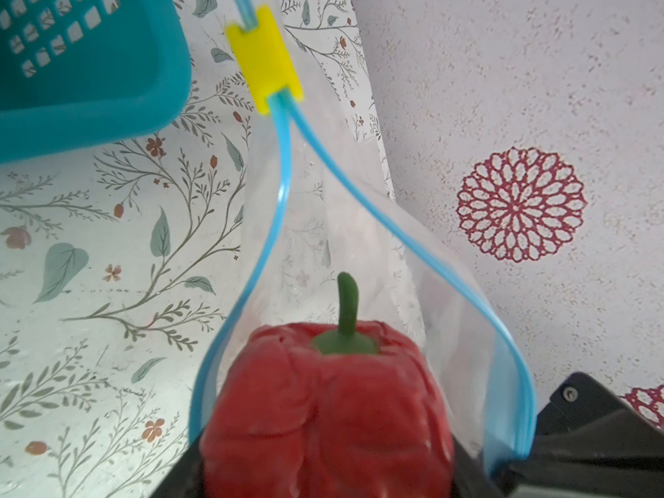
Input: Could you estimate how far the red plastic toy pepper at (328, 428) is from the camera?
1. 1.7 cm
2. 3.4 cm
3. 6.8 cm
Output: 3
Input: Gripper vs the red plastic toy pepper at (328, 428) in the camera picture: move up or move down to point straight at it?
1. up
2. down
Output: 1
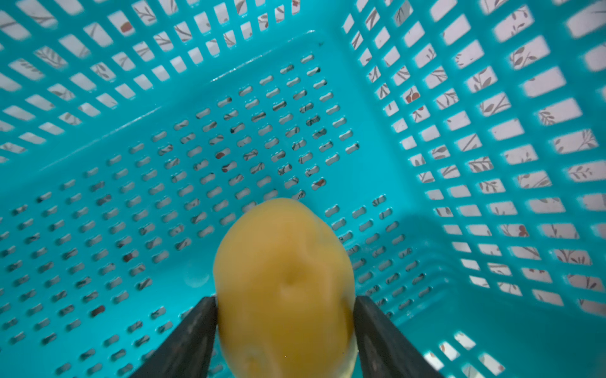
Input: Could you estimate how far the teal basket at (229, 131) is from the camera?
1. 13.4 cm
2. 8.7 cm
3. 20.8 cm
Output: 1
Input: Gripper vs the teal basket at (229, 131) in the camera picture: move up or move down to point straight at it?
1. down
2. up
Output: 2
